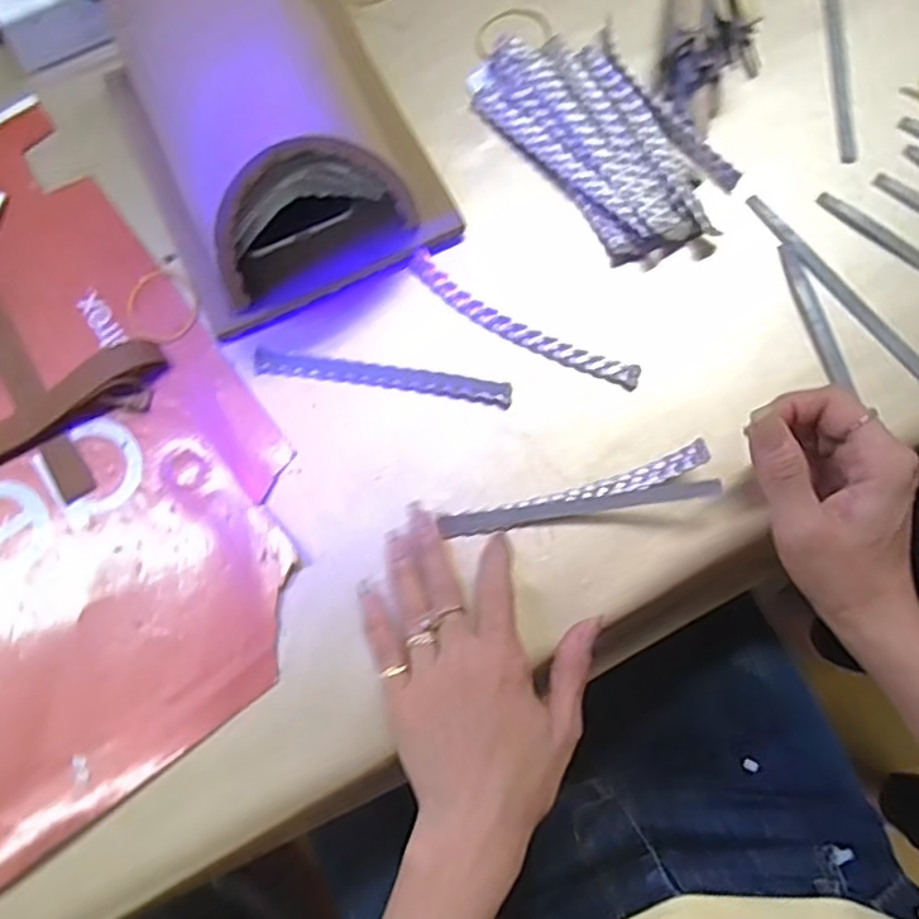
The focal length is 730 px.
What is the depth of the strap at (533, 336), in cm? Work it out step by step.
Edge pixels: (408, 266), (636, 388)
Real span ≈ 14.9 cm
Span in the image = √((636 - 408)² + (388 - 266)²) = 259 px
Depth = focal length · real span / span in the image = 730 · 14.9 / 259 = 42.0 cm
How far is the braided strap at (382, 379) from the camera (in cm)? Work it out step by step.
Edge pixels: (253, 358), (511, 396)
Real span ≈ 14.9 cm
Span in the image = √((511 - 253)² + (396 - 358)²) = 261 px
Depth = focal length · real span / span in the image = 730 · 14.9 / 261 = 41.7 cm
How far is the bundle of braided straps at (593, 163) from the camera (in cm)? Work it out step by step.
Edge pixels: (506, 38), (695, 244)
Real span ≈ 17.0 cm
Span in the image = √((695 - 506)² + (244 - 38)²) = 280 px
Depth = focal length · real span / span in the image = 730 · 17.0 / 280 = 44.3 cm
